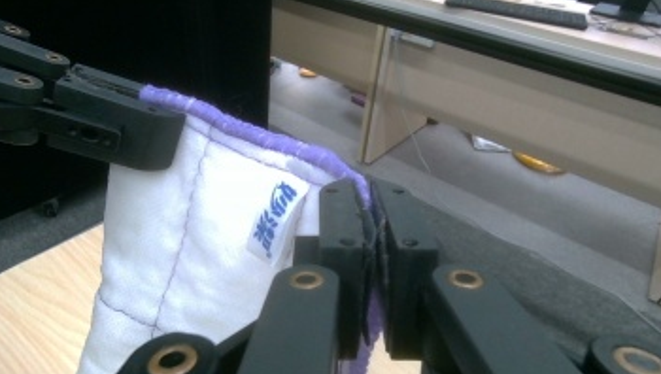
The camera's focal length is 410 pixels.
Question: So which is further, point (406,19) or point (240,272)?
Answer: point (406,19)

Question: please estimate depth for the cloth near (197,250)
Give it in inches. Number only.
Answer: 5.1

Question: Let me know the depth of point (499,210). Give it in inches. Number only.
Answer: 66.0

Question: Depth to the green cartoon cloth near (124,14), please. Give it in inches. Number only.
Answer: No green cartoon cloth visible.

